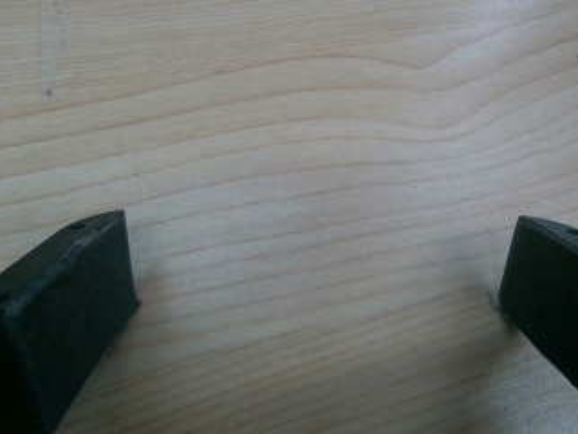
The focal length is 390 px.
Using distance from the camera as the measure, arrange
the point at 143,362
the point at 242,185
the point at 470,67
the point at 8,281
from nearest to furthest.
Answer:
1. the point at 8,281
2. the point at 143,362
3. the point at 242,185
4. the point at 470,67

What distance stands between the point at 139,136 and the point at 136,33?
4.5 cm

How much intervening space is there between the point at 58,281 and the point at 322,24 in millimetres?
121

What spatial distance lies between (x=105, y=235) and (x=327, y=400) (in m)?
0.060

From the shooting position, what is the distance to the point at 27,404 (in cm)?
5.7

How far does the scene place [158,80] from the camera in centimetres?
12.7

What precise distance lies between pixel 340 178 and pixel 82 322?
7.5 cm

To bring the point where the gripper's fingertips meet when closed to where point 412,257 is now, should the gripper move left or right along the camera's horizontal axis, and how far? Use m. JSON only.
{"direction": "right", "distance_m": 0.026}

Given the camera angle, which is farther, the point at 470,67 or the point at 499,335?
the point at 470,67

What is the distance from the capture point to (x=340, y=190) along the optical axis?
11.2 centimetres

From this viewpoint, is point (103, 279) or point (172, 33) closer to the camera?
point (103, 279)

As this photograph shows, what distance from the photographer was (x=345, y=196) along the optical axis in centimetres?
11.1

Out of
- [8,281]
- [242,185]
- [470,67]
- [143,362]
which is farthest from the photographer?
[470,67]

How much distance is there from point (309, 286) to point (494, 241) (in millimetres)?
52

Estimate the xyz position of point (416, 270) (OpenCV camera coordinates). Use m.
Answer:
(0.033, 0.014, 0.103)

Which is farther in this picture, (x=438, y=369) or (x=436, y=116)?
(x=436, y=116)

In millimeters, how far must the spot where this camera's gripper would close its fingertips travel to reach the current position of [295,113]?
42

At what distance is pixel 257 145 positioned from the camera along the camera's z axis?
118mm

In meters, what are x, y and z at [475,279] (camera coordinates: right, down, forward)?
(0.048, 0.016, 0.102)

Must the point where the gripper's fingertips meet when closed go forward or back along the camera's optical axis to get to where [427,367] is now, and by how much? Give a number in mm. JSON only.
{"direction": "back", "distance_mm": 21}

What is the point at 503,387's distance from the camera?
92 mm

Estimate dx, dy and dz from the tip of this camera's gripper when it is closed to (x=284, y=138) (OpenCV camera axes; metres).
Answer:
(-0.008, -0.031, 0.005)

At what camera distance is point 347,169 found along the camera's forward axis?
0.115m

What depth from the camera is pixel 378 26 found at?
0.140m

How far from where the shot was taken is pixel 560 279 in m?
0.073

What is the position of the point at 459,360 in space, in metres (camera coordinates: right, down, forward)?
(0.041, 0.034, 0.094)

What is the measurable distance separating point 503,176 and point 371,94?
0.154 ft
